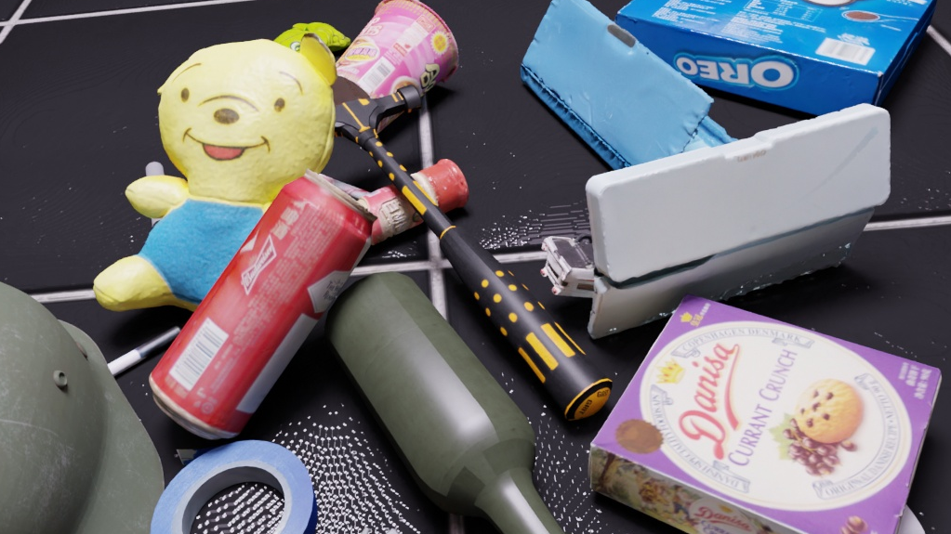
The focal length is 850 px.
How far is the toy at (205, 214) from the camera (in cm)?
61.8
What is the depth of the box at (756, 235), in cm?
54.3
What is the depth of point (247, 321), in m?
0.500
